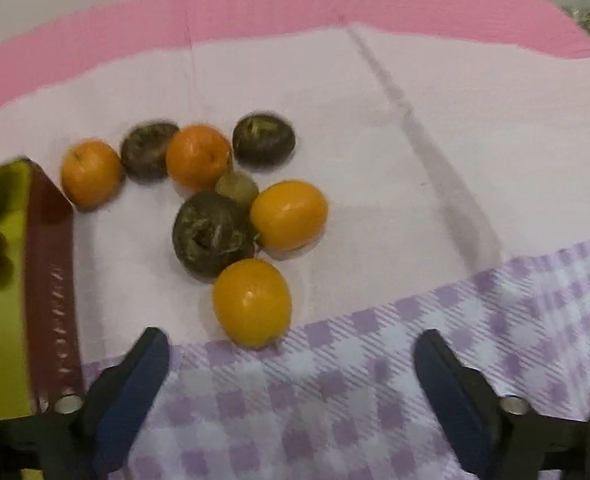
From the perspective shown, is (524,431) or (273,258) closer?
(524,431)

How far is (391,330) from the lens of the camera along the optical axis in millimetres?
177

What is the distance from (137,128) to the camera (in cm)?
19.6

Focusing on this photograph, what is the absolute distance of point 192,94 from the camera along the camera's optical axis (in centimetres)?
23.8

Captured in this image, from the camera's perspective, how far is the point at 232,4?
29.7 cm

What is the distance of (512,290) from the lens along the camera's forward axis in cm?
17.3

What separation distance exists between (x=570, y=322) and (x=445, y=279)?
0.11m

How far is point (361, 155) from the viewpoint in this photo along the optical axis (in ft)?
0.72

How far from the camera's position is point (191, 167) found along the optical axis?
0.18 meters

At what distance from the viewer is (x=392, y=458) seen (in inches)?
5.82

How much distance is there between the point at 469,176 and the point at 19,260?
30.6 cm

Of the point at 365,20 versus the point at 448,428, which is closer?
the point at 448,428

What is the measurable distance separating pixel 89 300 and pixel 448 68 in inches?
13.33

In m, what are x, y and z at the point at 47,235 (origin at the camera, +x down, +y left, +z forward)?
(-0.002, 0.134, 0.156)

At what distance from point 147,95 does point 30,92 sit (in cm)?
13.9

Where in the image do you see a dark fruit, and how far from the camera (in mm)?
(210, 234), 168 mm

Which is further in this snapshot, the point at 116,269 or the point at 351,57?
the point at 351,57

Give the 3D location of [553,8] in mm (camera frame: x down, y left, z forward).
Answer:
(-390, -442, 376)
